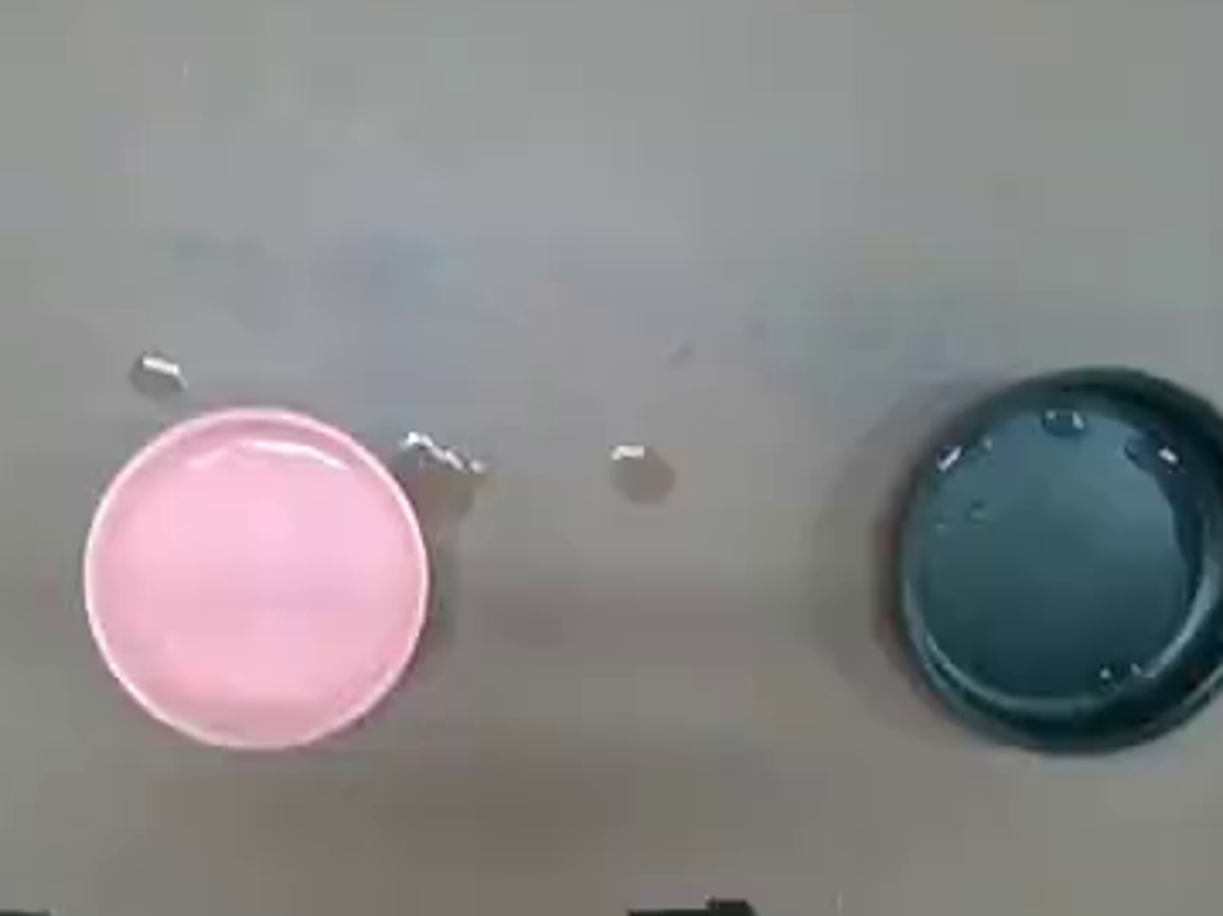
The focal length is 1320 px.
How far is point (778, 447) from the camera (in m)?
0.568
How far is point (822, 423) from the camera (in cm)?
56.7
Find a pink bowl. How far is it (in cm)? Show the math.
Location: (257, 553)
Endpoints: (86, 578), (427, 578)
Span in the image = 427 − 86 = 341 px
Real span ≈ 13.4 cm
Depth = focal length × real span / span in the image = 1320 × 13.4 / 341 = 51.9 cm
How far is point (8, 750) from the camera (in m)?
0.580
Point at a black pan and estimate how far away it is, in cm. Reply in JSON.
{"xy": [1095, 566], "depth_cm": 57.1}
